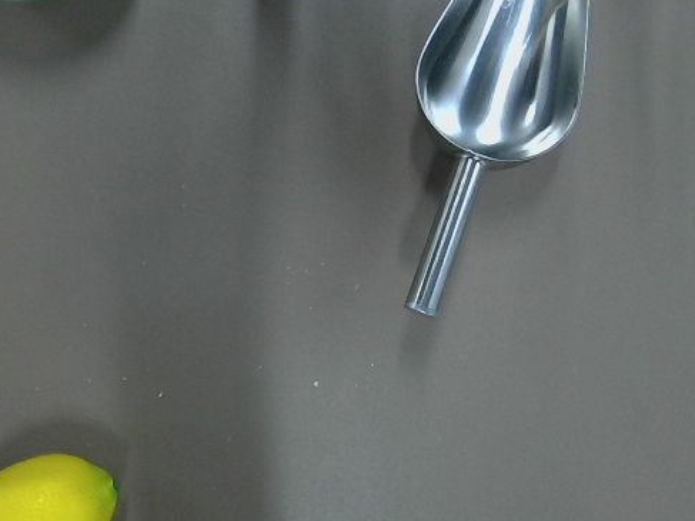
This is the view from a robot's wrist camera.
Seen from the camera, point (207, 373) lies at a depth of 42 cm.
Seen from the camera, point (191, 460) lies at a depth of 42 cm.
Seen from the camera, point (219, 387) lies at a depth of 42 cm.
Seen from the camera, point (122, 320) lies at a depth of 42 cm.
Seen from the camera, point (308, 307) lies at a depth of 42 cm.
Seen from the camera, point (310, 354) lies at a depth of 42 cm.
